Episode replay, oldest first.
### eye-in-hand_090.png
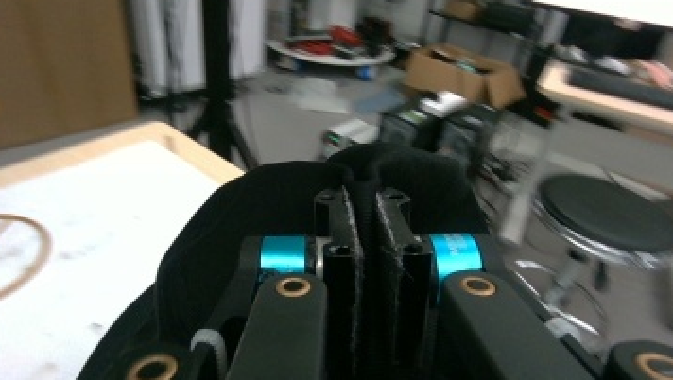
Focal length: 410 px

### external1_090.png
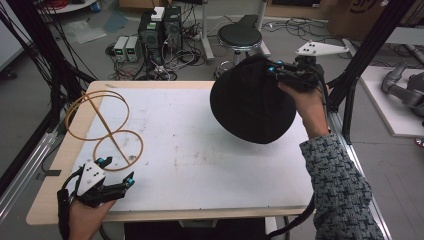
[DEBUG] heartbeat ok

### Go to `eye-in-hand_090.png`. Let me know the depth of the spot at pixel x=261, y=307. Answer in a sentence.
By my estimate, the spot at pixel x=261, y=307 is 0.064 meters from the camera.

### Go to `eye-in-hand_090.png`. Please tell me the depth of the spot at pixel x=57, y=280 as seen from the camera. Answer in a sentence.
The spot at pixel x=57, y=280 is at a depth of 0.435 meters.

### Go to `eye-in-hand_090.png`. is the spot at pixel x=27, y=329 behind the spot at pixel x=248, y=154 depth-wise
nope

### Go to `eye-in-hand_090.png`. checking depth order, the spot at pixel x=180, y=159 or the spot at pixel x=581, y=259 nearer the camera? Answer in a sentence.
The nearer to the camera, of the spot at pixel x=180, y=159 and the spot at pixel x=581, y=259, is the spot at pixel x=180, y=159.

